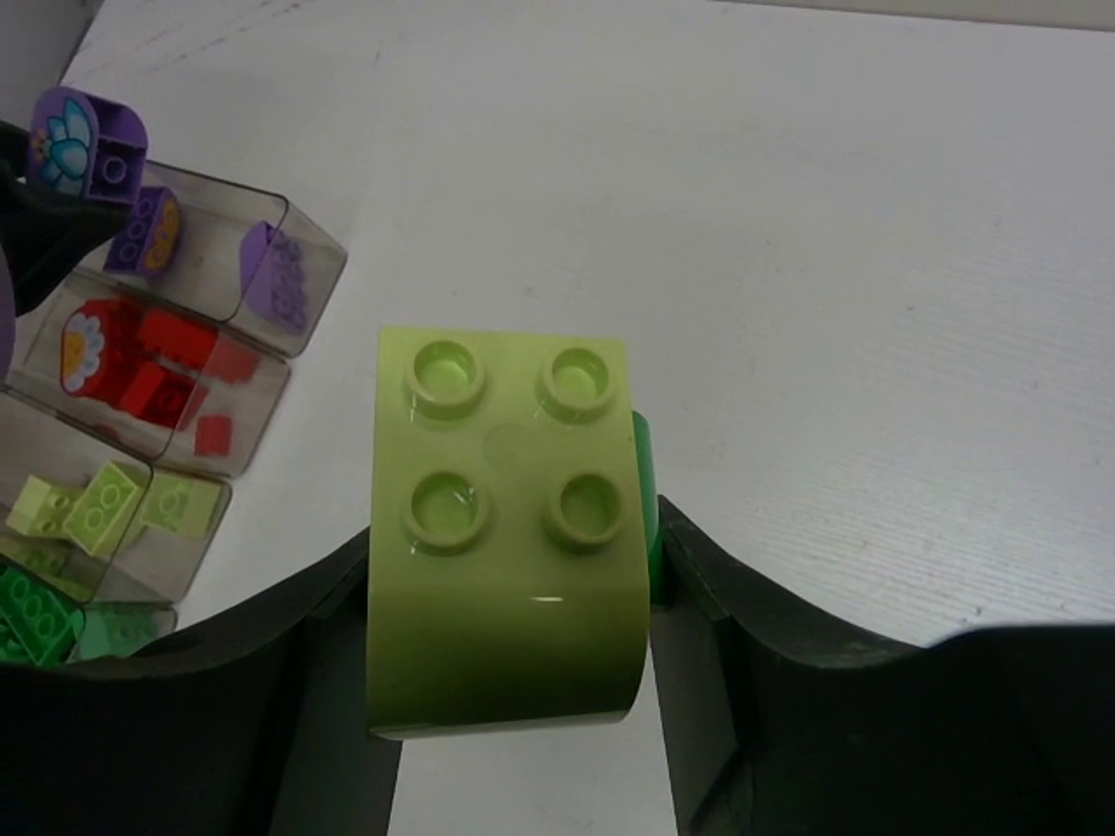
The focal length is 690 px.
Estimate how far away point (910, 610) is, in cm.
29.3
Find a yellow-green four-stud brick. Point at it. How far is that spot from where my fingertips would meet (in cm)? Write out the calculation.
Where the fingertips would meet: pixel (536, 512), depth ≈ 14.9 cm
Yellow-green four-stud brick: pixel (506, 540), depth ≈ 9.9 cm
Forward = object depth - fingertip depth = 9.9 - 14.9 = -5.0 cm
Right of the fingertips ≈ -0.3 cm
Down from the fingertips ≈ -0.2 cm
Straight-line distance = √(forward² + right² + down²) = √((-5.0)² + (-0.3)² + (-0.2)²) = 5.0 cm
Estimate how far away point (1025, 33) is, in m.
0.339
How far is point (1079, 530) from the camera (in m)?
0.283
